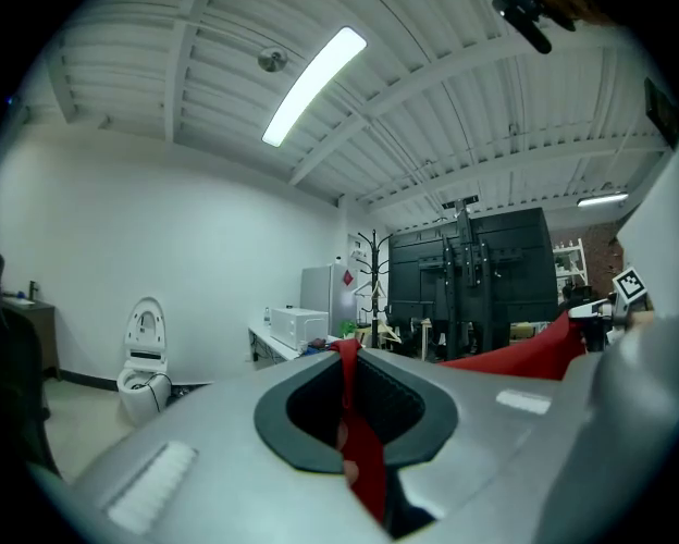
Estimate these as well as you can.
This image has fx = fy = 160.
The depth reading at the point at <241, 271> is 163 centimetres.
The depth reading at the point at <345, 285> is 187 centimetres.
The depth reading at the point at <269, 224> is 188 centimetres.
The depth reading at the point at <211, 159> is 139 centimetres.
